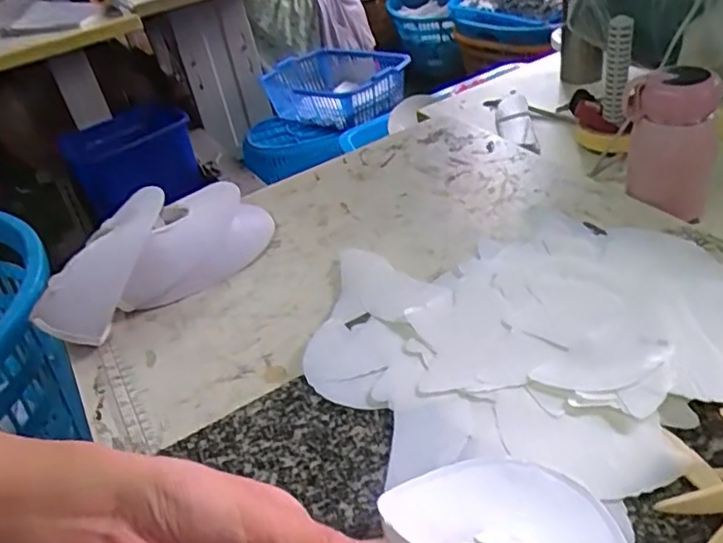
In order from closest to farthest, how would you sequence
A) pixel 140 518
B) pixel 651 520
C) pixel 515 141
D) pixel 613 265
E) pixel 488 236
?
pixel 140 518
pixel 651 520
pixel 613 265
pixel 488 236
pixel 515 141

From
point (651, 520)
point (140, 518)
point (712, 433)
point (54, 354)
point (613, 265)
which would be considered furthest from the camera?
point (54, 354)

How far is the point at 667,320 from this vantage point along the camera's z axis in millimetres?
434

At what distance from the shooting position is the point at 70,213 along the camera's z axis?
232.2 cm

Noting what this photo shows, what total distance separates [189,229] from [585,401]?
387mm

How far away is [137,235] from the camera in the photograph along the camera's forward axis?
0.565m

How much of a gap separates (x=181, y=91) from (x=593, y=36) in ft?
4.921

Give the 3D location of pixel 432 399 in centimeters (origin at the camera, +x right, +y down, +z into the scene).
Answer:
(4.8, 8.8, 43.1)

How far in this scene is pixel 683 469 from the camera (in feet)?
1.173

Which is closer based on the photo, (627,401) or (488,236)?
(627,401)

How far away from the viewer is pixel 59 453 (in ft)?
0.936

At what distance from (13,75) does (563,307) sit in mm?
2045

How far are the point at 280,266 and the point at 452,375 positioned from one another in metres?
0.244

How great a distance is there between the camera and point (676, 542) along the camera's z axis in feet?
1.103

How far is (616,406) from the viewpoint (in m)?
0.395

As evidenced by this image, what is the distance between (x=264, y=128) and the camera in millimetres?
1904

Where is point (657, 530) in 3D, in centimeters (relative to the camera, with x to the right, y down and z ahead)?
(16.1, 14.1, 34.3)

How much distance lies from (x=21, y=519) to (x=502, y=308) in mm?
340

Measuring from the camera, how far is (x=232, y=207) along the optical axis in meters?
0.650

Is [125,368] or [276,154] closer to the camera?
[125,368]

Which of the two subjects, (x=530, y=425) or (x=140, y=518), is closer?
(x=140, y=518)

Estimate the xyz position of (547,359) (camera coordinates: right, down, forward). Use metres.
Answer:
(0.129, 0.061, 0.435)

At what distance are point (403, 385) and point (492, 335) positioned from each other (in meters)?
0.076
